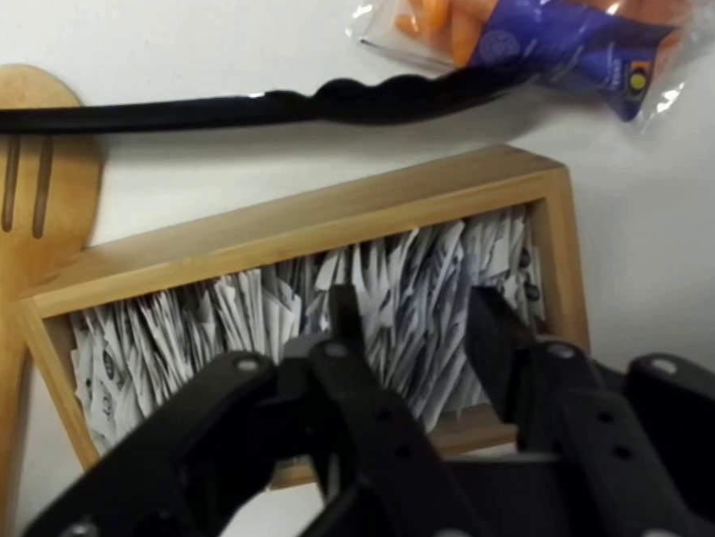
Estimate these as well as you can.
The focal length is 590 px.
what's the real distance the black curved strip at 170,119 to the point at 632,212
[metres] It's about 0.181 metres.
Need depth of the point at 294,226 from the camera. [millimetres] Roughly 183 millimetres from the viewpoint.
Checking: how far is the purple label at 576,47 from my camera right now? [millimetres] Maybe 193 millimetres.
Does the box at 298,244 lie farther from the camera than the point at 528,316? No
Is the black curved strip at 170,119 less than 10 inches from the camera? Yes
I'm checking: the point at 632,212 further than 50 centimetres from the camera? No
